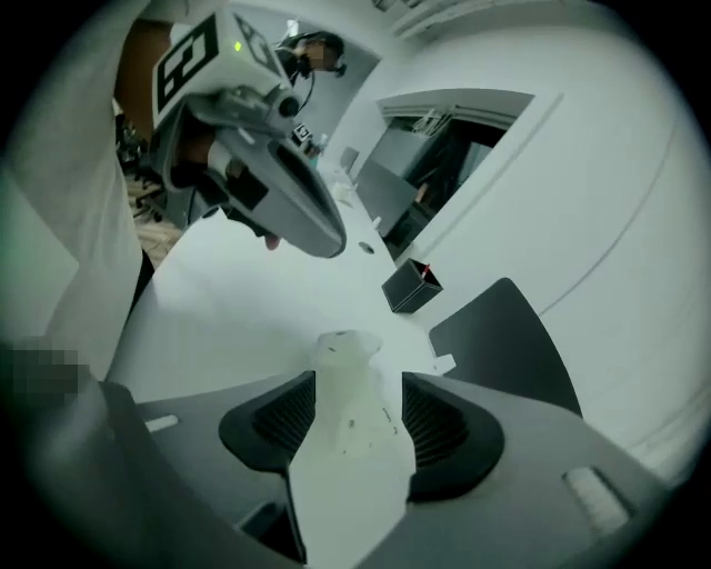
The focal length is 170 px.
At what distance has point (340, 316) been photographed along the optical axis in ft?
1.07

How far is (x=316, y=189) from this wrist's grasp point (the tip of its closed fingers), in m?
0.13

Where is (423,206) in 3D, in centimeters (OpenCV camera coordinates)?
(52.3, -61.2, 116.1)

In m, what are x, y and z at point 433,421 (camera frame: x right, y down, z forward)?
(0.041, 0.071, 0.069)

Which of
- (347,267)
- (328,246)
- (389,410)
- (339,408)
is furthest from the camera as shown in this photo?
(347,267)

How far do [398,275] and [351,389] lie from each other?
27.9 cm

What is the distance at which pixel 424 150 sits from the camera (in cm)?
103.9

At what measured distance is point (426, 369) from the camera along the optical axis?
13.23 inches

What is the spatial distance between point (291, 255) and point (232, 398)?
1.150ft

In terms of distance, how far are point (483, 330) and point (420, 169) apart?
4.422 feet

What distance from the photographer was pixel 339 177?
45.72 inches

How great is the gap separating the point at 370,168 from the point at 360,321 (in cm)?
99.6

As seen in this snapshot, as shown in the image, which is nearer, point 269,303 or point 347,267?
point 269,303

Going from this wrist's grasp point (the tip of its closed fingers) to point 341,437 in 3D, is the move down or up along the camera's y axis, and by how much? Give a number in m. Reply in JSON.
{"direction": "down", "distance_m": 0.150}

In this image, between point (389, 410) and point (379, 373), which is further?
point (379, 373)

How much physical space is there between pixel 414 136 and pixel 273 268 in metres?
1.76

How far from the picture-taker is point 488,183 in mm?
475

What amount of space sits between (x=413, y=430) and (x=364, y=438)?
16.4 cm

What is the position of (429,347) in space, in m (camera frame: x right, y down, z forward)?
(0.187, 0.154, 0.392)

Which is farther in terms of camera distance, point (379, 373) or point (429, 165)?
point (429, 165)

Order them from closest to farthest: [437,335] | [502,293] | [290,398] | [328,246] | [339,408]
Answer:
[290,398] → [328,246] → [339,408] → [502,293] → [437,335]

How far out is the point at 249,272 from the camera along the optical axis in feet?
0.94

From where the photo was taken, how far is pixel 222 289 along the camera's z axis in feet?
0.78

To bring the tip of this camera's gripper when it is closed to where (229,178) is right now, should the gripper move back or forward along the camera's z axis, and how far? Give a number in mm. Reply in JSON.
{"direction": "back", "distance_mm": 30}

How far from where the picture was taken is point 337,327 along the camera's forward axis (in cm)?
30.6

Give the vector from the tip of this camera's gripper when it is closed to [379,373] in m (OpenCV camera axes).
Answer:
(0.050, 0.103, 0.172)

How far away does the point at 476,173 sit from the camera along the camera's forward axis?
0.51m
